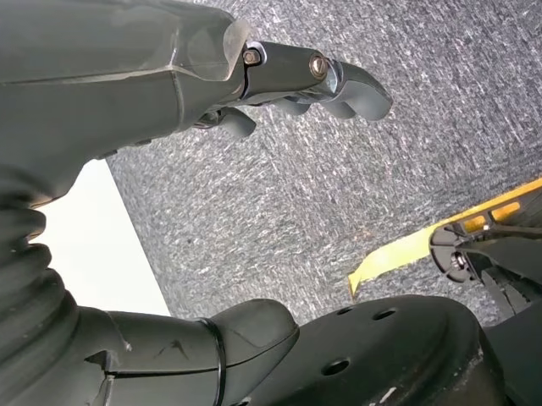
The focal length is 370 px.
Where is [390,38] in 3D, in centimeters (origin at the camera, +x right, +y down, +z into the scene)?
(17.7, -24.4, 52.8)

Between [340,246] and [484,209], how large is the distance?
0.25m

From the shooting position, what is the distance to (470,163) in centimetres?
49.0

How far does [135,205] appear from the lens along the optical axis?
40.67 inches

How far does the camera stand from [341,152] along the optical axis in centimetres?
61.5

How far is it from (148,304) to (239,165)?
1.672ft

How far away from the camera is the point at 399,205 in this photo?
56.8 cm

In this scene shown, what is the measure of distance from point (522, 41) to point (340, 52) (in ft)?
0.83

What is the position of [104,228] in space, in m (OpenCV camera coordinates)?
(-0.445, 0.070, 1.008)

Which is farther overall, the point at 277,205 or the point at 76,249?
the point at 76,249

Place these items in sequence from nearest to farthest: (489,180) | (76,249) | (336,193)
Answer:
(489,180), (336,193), (76,249)

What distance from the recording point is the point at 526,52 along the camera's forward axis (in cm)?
42.8

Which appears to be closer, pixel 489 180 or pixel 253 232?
pixel 489 180

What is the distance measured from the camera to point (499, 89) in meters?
0.45

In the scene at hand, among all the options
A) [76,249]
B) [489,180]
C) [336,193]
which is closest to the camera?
[489,180]

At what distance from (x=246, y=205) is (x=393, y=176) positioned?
12.96 inches

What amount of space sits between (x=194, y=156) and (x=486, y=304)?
2.123ft

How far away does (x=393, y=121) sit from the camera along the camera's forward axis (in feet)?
1.80

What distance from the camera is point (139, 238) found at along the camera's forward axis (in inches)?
41.66

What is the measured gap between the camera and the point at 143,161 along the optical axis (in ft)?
3.18

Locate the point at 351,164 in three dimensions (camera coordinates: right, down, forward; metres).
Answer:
(0.135, -0.065, 0.608)

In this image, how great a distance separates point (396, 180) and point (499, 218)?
155mm
